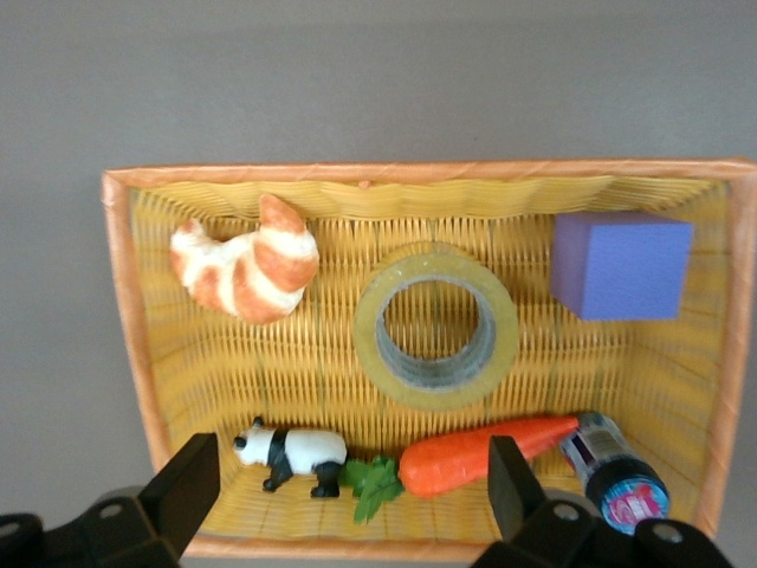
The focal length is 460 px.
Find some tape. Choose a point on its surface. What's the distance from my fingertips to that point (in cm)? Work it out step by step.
Where the fingertips would meet: at (353, 462), depth ≈ 16.4 cm
Tape: at (453, 381), depth ≈ 32.3 cm
Ahead = object depth − fingertip depth = 32.3 − 16.4 = 15.9 cm
Right of the fingertips ≈ 6.1 cm
Down from the fingertips ≈ 0.3 cm
Distance = √(ahead² + right² + down²) = √(15.9² + 6.1² + 0.3²) = 17.0 cm
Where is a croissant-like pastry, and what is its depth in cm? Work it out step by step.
Pixel: (251, 277)
Edge pixels: (184, 286), (315, 242)
Apparent size = √((315 − 184)² + (286 − 242)²) = 138 px
True size ≈ 9.6 cm
Distance = focal length × true size ÷ apparent size = 460 × 9.6 ÷ 138 = 32.0 cm
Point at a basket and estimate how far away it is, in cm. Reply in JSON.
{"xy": [208, 369], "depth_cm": 36.0}
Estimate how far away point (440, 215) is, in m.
0.33
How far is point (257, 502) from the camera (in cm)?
36.5
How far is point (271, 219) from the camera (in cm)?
29.5
